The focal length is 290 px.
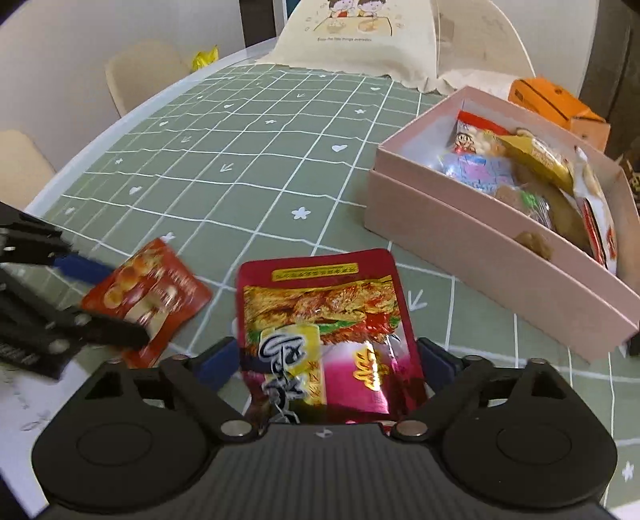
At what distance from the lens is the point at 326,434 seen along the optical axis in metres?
0.055

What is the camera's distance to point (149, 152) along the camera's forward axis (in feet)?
1.019

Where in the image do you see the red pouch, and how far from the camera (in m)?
[331,336], 0.129 m

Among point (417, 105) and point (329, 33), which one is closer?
point (417, 105)

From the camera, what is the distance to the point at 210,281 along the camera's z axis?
7.39 inches

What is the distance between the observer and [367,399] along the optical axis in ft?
0.370

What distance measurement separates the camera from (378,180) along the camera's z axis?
170mm

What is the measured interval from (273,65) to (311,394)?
0.617 metres

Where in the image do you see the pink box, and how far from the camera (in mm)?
[480, 248], 152 mm

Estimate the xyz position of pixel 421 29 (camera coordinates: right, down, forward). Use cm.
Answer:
(16.4, -40.2, 35.6)

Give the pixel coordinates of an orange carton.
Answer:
[560, 107]

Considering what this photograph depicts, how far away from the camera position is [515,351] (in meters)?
0.147

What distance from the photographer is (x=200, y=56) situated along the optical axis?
183.8cm

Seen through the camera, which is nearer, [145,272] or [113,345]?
[113,345]

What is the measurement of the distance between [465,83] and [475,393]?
0.511 metres

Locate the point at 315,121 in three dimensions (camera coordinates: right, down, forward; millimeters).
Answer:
(-9, -171, 315)

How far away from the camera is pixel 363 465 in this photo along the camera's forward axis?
4.6cm

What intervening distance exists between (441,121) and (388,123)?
0.326 feet

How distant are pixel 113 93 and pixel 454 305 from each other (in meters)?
1.310
